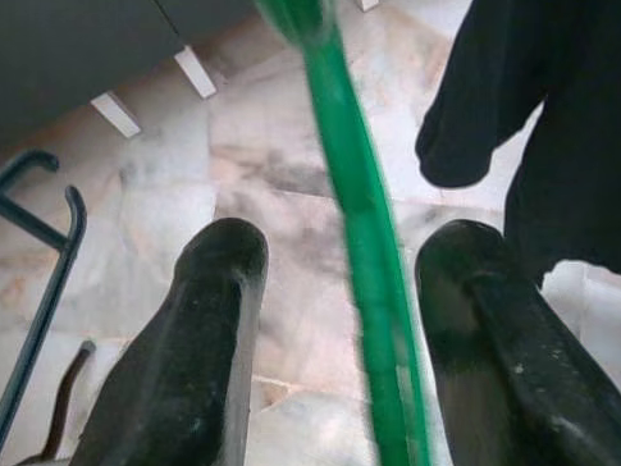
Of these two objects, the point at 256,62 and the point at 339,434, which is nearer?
the point at 339,434

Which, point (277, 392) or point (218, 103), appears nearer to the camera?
point (277, 392)

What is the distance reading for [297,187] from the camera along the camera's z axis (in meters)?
0.961

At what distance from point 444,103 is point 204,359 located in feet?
1.231

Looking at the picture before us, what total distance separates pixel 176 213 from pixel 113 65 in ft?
0.963

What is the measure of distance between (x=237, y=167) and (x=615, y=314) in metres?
0.688

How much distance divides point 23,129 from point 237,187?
1.285 ft

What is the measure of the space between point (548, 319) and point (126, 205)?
1063mm

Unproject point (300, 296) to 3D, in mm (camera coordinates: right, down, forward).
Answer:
(-16, 108, 878)

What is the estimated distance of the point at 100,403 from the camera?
0.216 ft

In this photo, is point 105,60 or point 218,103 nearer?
point 105,60

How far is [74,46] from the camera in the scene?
82.0 centimetres

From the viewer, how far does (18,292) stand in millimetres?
1041

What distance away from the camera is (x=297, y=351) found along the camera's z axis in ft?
2.764

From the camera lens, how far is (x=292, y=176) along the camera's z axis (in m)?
0.975

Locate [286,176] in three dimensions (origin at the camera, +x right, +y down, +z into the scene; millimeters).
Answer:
(-45, -107, 979)

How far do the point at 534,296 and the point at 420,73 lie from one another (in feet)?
3.215

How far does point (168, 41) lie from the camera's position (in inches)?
33.85

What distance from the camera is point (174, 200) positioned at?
3.361 feet

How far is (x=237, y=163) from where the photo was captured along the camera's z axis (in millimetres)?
1020

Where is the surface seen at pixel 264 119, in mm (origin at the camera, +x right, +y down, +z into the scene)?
(-92, -229, 1047)
